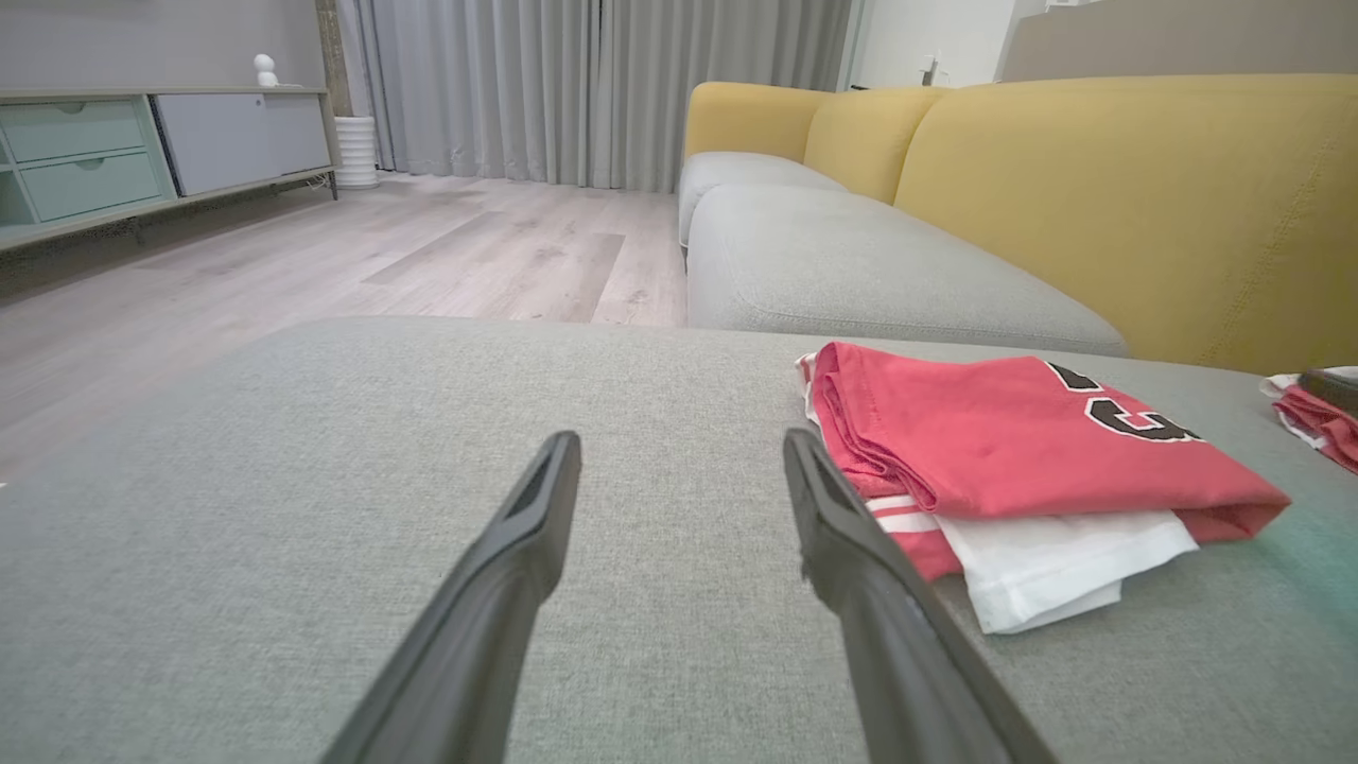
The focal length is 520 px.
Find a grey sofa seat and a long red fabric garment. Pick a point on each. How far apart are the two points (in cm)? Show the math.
Grey sofa seat: at (813, 261), depth ≈ 74.3 cm
Long red fabric garment: at (1002, 438), depth ≈ 24.7 cm
Offset across the image ≈ 22.6 cm
Depth offset = 74.3 - 24.7 = 49.6 cm
Total distance = √(offset across the image² + depth offset²) = √(22.6² + 49.6²) = 54.5 cm
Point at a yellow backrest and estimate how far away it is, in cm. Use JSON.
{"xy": [1158, 189], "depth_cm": 70.3}
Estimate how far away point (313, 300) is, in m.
1.40
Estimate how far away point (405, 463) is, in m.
0.25
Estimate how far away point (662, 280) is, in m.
1.79
